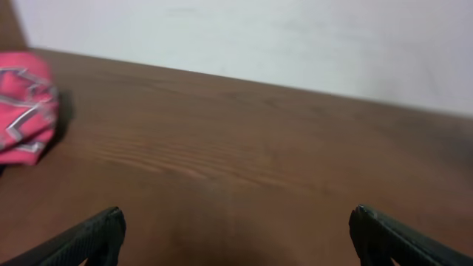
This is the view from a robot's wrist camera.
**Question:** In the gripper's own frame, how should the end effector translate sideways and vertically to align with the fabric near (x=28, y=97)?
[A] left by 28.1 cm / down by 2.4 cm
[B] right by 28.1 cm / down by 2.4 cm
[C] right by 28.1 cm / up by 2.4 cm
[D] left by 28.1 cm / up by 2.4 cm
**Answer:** A

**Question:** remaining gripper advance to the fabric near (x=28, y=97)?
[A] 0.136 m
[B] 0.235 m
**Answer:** B

